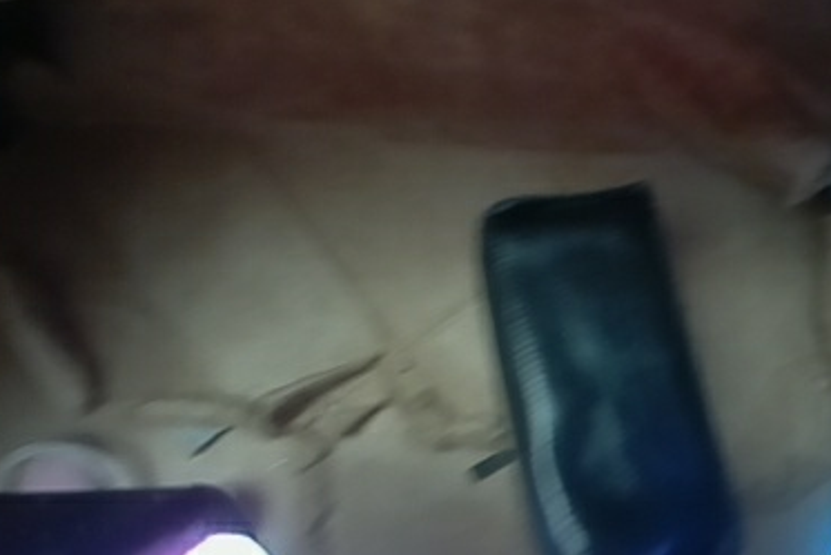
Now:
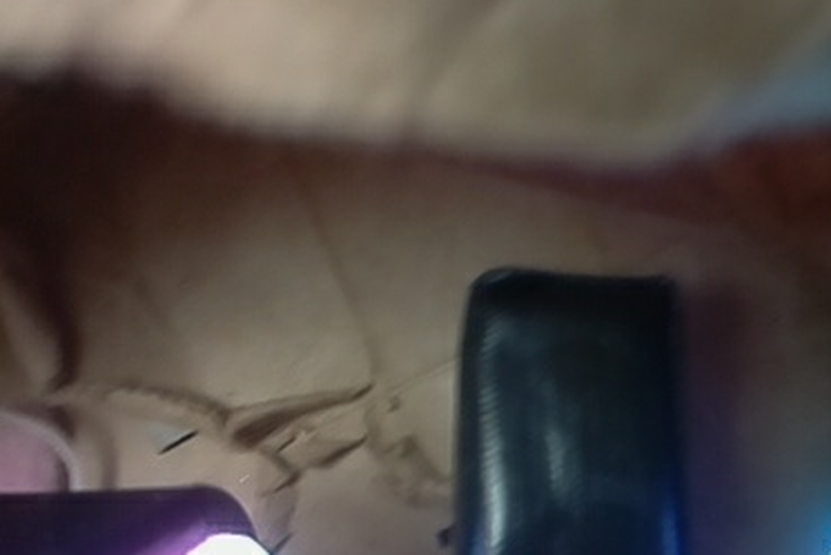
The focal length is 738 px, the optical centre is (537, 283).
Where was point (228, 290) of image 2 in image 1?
[231, 294]
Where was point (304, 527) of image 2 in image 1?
[344, 493]
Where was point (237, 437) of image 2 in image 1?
[268, 423]
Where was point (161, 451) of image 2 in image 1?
[193, 455]
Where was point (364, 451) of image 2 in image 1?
[388, 411]
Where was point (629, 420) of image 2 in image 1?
[636, 301]
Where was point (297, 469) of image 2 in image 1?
[328, 442]
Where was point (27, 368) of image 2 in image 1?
[57, 399]
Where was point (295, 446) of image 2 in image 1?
[323, 420]
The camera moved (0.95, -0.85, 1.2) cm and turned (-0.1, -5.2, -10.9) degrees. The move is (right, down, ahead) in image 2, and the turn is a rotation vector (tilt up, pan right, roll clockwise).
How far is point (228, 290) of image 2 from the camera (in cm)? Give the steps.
Same point in image 1: (231, 294)
Lens distortion: small
With the camera's turn undone = (231, 294) rotated by (0.1, 5.2, 10.9) degrees = (310, 242)
Shift in x = 310 - 228 = 82 px
Pixels from centre = 310 - 537 = -227 px
Depth = (focal length × move right - pixels from centre × move ahead) / shift = (738 × 0.95 - (-227) × 1.2) / 82 = (701.1 - (-272.4)) / 82 = 973.5 / 82 = 11.9 cm
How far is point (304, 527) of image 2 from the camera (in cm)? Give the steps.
Same point in image 1: (344, 493)
Lens distortion: small
With the camera's turn undone = (344, 493) rotated by (0.1, 5.2, 10.9) degrees = (379, 454)
Shift in x = 379 - 304 = 75 px
Pixels from centre = 379 - 537 = -158 px
Depth = (focal length × move right - pixels from centre × move ahead) / shift = (738 × 0.95 - (-158) × 1.2) / 75 = (701.1 - (-189.6)) / 75 = 890.7 / 75 = 11.9 cm
